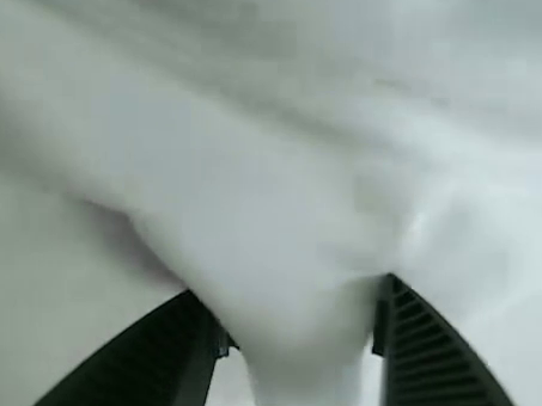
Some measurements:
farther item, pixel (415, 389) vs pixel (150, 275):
pixel (150, 275)
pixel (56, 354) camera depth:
5.0 inches
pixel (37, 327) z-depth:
4.9 inches
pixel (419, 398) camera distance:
4.0 inches
